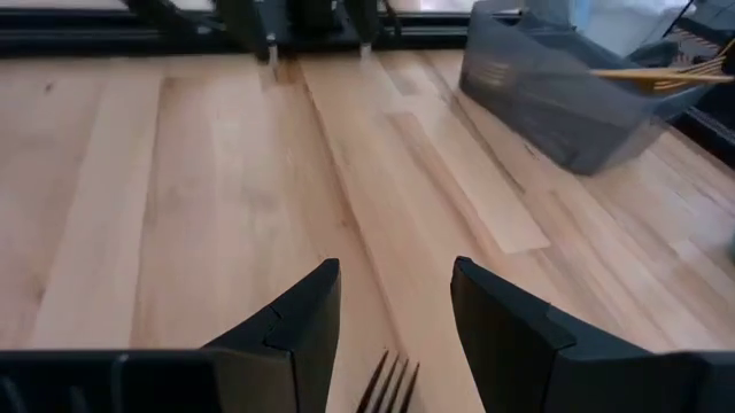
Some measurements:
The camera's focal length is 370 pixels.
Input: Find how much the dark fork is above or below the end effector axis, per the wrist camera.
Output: Down 99 mm.
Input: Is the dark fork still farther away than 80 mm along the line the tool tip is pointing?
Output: No.
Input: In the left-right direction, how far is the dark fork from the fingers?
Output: Right 11 mm.
